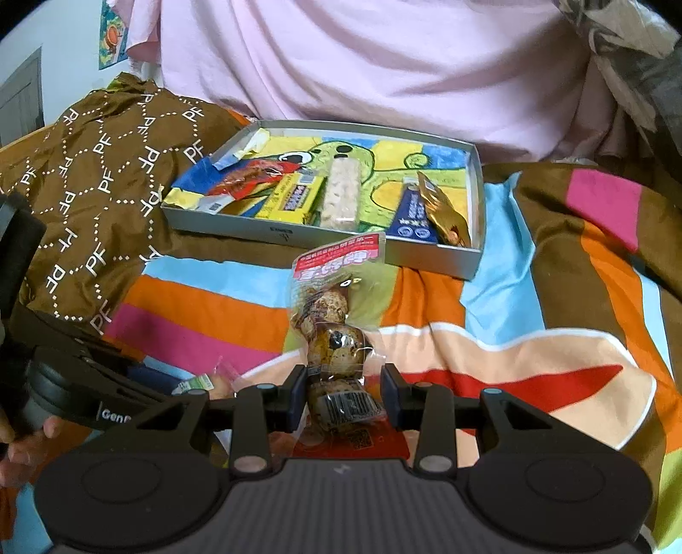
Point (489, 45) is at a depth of 31.8cm.
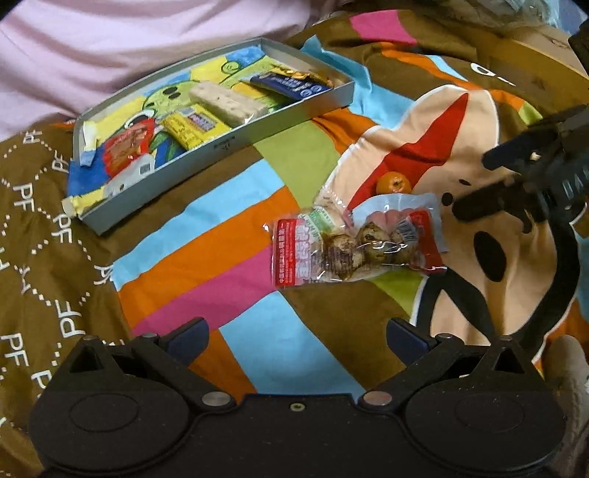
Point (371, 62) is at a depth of 32.2cm.
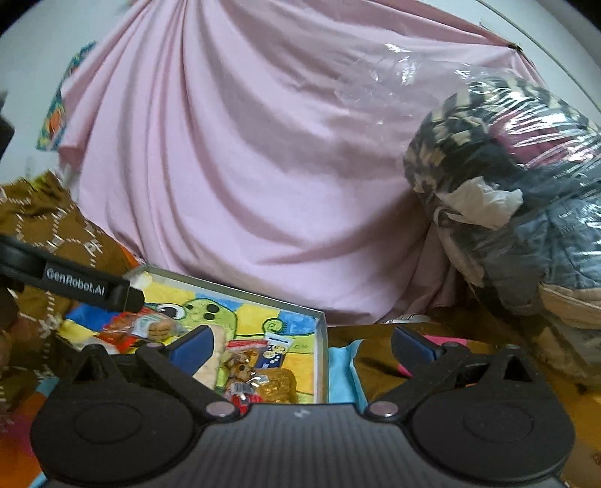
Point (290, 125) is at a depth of 48.4cm.
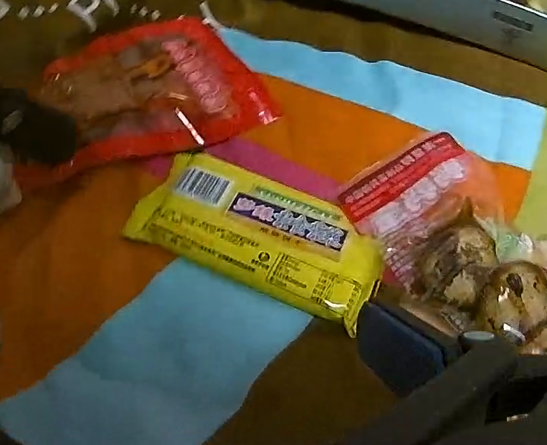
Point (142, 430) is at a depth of 17.5cm.
